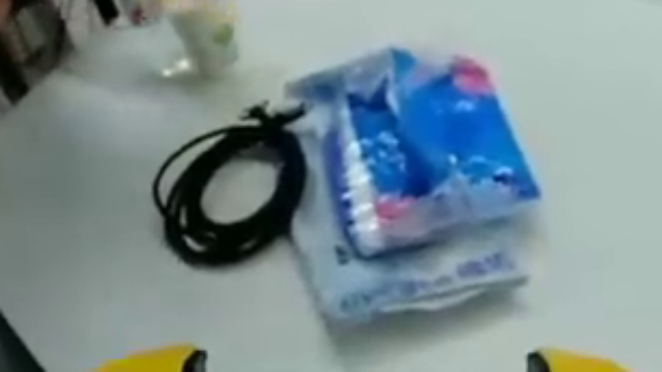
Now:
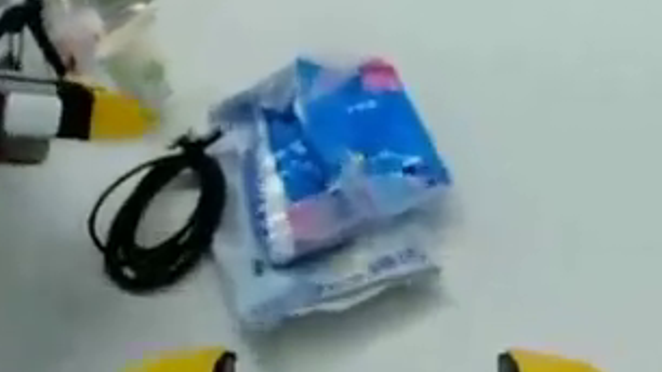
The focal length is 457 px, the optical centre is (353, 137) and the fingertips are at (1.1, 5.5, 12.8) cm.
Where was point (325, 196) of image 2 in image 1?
[428, 197]
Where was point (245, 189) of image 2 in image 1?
[326, 173]
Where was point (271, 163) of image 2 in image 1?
[356, 150]
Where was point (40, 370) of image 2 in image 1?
[86, 336]
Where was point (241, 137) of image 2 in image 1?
[321, 118]
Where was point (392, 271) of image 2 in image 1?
[482, 277]
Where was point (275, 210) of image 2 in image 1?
[362, 200]
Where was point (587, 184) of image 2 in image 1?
[658, 214]
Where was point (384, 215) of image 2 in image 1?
[476, 220]
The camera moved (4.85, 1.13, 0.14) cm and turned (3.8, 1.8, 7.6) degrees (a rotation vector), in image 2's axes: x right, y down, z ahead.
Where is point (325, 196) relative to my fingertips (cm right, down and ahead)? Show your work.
Match in image 1: (428, 197)
Lens distortion: small
Without the rotation = (428, 197) rotated by (-3.8, -1.8, -7.6) degrees = (423, 218)
Disparity in x = 423 - 325 = 98 px
Pixels from centre = 423 - 353 = 70 px
Depth = (focal length * move right - pixels from centre * move ahead) / disparity = (457 * 4.85 - 70 * 0.14) / 98 = (2216.45 - 9.8) / 98 = 2206.65 / 98 = 22.5 cm
Right of the camera = (x - centre x) * depth / focal length = (325 - 353) * 22.5 / 457 = -1.4 cm
Down from the camera = (y - centre y) * depth / focal length = (196 - 137) * 22.5 / 457 = 2.9 cm
From the fingertips = (right, down, depth) - fingertips = (-1.4, 2.9, 22.5) - (1.1, 5.5, 12.8) = (-2.5, -2.6, 9.7) cm
Would closing now pinch that exact spot? no
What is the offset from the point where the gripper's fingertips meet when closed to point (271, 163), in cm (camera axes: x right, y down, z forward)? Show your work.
Match in image 1: (356, 150)
Lens distortion: small
Without the rotation = (356, 150) rotated by (-3.8, -1.8, -7.6) degrees = (345, 181)
Disparity in x = 345 - 271 = 74 px
Pixels from centre = 345 - 353 = -8 px
Depth = (focal length * move right - pixels from centre * move ahead) / disparity = (457 * 4.85 - (-8) * 0.14) / 74 = (2216.45 - (-1.12)) / 74 = 2217.57 / 74 = 30.0 cm
Right of the camera = (x - centre x) * depth / focal length = (271 - 353) * 30.0 / 457 = -5.4 cm
Down from the camera = (y - centre y) * depth / focal length = (163 - 137) * 30.0 / 457 = 1.7 cm
From the fingertips = (right, down, depth) - fingertips = (-5.4, 1.7, 30.0) - (1.1, 5.5, 12.8) = (-6.5, -3.8, 17.2) cm
Would closing now pinch that exact spot? no
